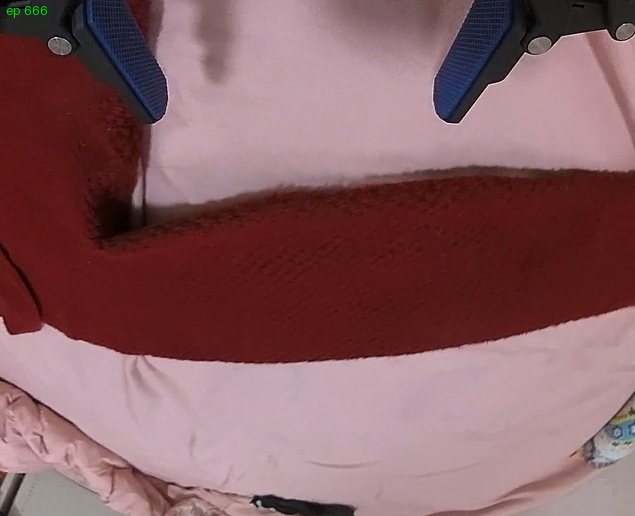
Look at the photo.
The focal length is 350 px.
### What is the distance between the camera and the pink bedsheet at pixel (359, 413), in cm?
31.0 centimetres

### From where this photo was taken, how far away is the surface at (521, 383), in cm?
25.9 centimetres

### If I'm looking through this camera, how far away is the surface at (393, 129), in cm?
14.1 centimetres

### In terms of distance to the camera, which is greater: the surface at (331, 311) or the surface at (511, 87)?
the surface at (331, 311)

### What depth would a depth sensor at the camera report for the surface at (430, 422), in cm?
31.2 centimetres

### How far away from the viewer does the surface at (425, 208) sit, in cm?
15.0 centimetres

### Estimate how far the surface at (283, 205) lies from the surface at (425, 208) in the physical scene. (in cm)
6.4 centimetres

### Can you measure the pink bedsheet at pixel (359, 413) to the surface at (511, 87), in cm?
29.5 centimetres

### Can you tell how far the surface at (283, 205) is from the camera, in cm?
15.2 centimetres

